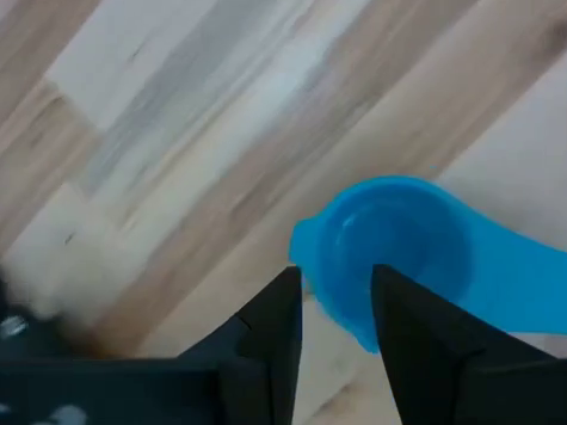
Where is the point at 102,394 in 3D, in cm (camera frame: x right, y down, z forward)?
(-1.7, 1.7, 3.7)

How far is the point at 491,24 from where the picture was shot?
0.17 meters

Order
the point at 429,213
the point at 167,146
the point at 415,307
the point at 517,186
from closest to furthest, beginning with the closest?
1. the point at 415,307
2. the point at 429,213
3. the point at 517,186
4. the point at 167,146

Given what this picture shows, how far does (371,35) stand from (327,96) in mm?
34

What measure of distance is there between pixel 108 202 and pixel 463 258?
0.17 m

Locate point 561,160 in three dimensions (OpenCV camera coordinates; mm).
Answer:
(127, -24, 170)

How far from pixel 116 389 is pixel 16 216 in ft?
0.71

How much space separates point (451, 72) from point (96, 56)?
17.2 cm

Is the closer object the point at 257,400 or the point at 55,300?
the point at 257,400

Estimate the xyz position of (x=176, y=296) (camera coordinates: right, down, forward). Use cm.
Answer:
(-5.5, 4.4, 20.2)

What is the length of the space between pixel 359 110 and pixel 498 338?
13.7 cm

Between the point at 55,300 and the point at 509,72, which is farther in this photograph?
the point at 55,300

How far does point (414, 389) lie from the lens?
74mm

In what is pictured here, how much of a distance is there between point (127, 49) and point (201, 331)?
146 millimetres

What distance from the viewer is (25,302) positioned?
214mm

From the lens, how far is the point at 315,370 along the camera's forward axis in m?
0.20

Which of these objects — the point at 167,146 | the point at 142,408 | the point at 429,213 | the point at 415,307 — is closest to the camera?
the point at 142,408

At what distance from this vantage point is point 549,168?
0.563 feet

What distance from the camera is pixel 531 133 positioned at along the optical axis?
0.561 ft

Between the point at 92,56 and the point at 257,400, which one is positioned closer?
the point at 257,400

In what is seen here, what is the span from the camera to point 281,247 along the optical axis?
0.19 meters

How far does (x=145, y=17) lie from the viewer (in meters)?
0.19

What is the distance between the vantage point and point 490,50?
0.17 meters
